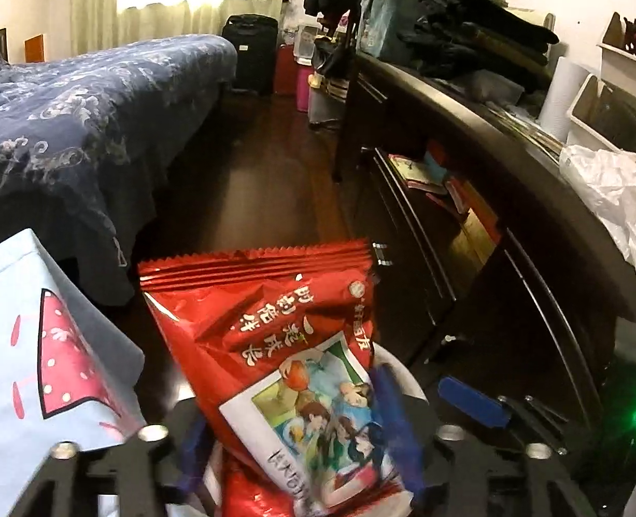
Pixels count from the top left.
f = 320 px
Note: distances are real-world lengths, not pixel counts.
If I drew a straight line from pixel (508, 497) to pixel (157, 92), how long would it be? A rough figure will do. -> ~889 mm.
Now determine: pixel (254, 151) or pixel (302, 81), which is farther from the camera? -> Pixel (302, 81).
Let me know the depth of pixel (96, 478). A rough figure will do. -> ~53 mm.
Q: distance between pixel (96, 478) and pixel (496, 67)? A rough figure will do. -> ~761 mm.
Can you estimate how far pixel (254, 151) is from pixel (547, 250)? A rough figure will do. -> ~1529 mm.
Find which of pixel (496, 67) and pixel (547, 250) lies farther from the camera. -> Pixel (496, 67).
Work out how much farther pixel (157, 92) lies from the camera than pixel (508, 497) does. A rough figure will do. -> ~595 mm.
